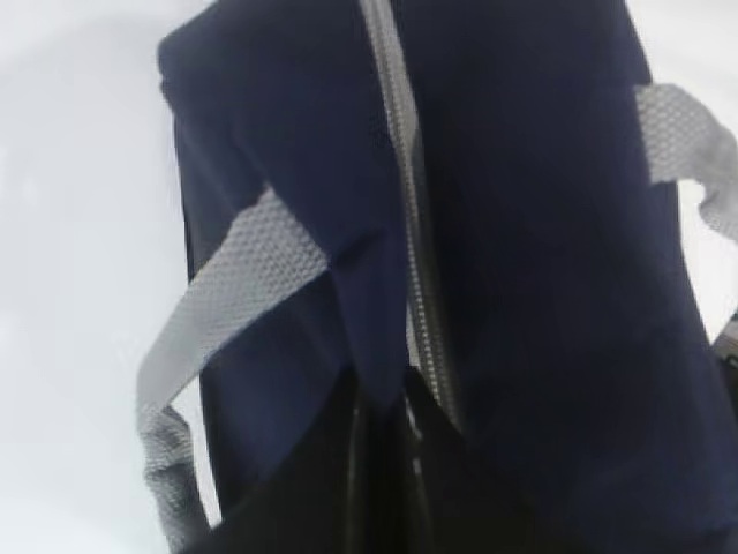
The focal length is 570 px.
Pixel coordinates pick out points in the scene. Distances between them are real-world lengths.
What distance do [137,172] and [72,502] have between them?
7.25 inches

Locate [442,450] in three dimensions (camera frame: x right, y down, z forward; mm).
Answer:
(11, 28, 84)

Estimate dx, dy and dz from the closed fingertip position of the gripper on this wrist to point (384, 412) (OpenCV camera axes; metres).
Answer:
(0.000, -0.009, -0.021)

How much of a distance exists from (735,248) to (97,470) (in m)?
0.370

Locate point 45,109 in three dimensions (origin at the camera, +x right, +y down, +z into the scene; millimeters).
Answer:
(-178, -82, 314)

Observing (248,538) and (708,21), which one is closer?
(248,538)

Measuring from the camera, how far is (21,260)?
0.314m

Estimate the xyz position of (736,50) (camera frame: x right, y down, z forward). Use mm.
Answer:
(203, -115, 315)

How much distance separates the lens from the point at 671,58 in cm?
31.6

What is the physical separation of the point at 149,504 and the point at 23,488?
7.0 cm

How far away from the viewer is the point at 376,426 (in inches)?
3.74

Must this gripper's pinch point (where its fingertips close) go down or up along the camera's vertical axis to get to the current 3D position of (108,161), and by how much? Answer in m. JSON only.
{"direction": "up", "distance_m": 0.089}

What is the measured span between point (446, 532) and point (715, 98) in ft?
1.091

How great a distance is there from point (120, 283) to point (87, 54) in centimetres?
12.6

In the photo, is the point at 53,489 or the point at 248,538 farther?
the point at 53,489

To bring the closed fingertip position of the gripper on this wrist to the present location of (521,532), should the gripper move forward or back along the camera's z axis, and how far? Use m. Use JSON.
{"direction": "back", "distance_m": 0.056}

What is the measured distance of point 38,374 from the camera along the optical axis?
31.4 centimetres

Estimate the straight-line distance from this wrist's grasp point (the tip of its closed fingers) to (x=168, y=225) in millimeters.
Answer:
229

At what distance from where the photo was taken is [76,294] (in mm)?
314

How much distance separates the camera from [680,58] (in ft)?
1.036

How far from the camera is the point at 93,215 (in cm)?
31.4

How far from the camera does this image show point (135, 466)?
31.3 centimetres

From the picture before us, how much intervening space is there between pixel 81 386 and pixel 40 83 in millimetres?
167

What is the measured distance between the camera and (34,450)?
31.4cm

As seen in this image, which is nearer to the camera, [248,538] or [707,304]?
[248,538]
